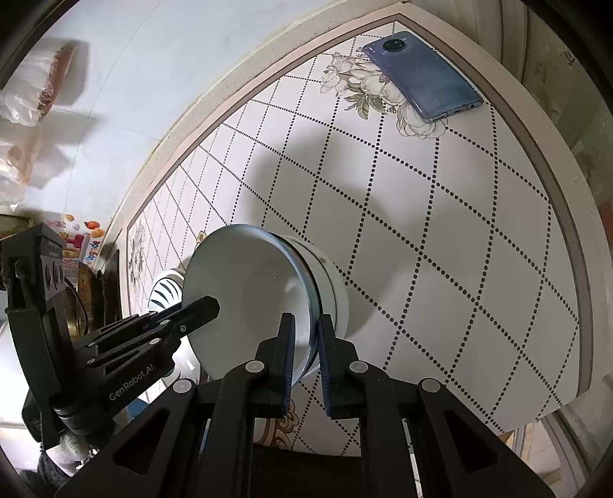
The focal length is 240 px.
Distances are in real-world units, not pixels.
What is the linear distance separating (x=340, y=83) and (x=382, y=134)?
0.335 feet

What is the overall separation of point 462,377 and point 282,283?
0.17 meters

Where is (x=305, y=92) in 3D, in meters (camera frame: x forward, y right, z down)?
(0.253, 0.000, -0.219)

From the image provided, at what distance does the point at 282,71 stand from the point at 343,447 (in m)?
0.51

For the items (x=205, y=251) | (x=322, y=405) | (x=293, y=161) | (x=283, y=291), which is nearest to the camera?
(x=205, y=251)

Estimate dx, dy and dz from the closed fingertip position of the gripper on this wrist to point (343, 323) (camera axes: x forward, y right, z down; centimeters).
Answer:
(3.4, 2.6, 0.8)

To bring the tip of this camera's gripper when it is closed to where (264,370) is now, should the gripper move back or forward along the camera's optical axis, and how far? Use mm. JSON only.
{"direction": "back", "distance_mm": 55}

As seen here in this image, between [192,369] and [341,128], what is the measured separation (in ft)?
1.19

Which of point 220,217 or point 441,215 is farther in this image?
point 220,217

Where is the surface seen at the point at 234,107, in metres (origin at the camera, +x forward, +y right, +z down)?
(0.332, -0.122, -0.262)

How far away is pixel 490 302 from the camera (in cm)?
14.2

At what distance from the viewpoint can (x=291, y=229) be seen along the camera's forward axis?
0.24 m

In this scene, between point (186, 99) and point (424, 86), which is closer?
point (424, 86)

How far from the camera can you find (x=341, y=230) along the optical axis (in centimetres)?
21.6

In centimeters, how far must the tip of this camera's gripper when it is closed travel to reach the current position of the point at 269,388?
6.1

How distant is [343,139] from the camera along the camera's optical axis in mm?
221

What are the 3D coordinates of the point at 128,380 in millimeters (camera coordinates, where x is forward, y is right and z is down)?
(77, -83, 57)

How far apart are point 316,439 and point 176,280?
264 millimetres

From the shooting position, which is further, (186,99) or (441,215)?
(186,99)

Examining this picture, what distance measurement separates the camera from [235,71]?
29.2 cm

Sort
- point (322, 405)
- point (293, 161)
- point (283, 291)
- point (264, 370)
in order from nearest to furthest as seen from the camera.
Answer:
point (264, 370) → point (283, 291) → point (322, 405) → point (293, 161)

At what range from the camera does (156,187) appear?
46.5 cm

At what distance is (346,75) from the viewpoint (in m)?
0.22

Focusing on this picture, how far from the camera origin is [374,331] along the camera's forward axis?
0.627 ft

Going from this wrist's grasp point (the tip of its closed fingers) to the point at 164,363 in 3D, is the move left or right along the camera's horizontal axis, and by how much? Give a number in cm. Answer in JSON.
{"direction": "left", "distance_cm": 7.3}

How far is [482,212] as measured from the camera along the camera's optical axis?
0.15 m

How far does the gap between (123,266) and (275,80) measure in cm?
65.8
